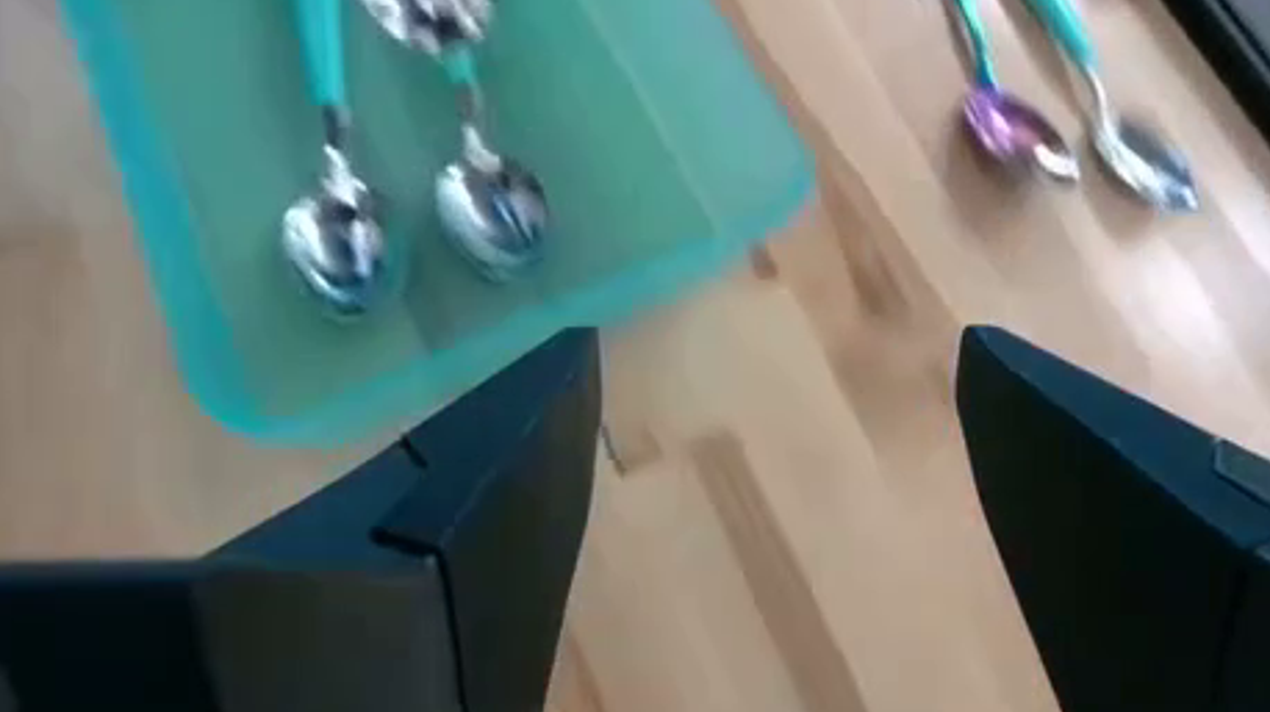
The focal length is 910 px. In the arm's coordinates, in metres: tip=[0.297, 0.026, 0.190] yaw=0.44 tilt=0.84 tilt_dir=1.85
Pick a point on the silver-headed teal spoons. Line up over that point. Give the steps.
Silver-headed teal spoons: pixel (336, 239)
Going straight down, the gripper lands at: (637, 565)
Offset right in the picture ≈ -0.105 m
Offset up in the picture ≈ 0.097 m
Picture right, in the arm's axes = (cos(yaw), sin(yaw)) = (cos(0.44), sin(0.44)) = (0.905, 0.426)
Picture up, in the arm's axes = (-sin(yaw), cos(yaw)) = (-0.426, 0.905)
Move = offset right * picture right + offset up * picture up = -0.105 * (0.905, 0.426) + 0.097 * (-0.426, 0.905) = (-0.136, 0.043) m
Goal = tip + move = (0.297, 0.026) + (-0.136, 0.043) = (0.161, 0.069) m
Length of the move = sqrt((-0.136)^2 + 0.043^2) = 0.143 m
Lined up before moving (within 0.02 m)? 0.143 >= 0.02, so no
